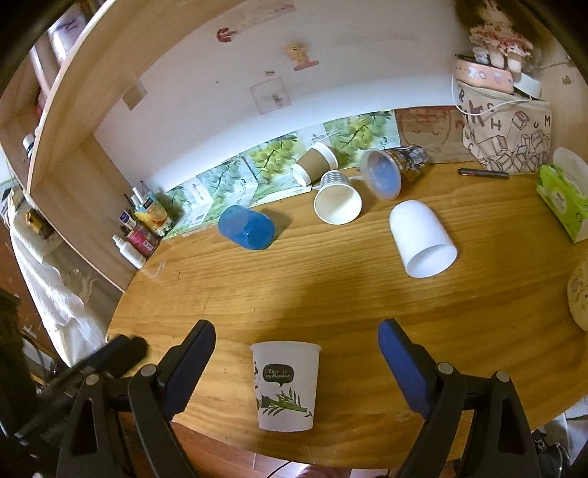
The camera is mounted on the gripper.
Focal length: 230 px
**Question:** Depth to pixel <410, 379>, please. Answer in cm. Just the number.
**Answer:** 7.5

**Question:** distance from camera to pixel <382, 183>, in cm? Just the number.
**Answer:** 34.8

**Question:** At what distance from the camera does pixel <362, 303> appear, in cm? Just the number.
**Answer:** 26.0

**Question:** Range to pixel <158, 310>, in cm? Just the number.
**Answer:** 41.0

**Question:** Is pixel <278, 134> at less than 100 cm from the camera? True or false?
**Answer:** True.

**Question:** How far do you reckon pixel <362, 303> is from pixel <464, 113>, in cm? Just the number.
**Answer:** 42.9

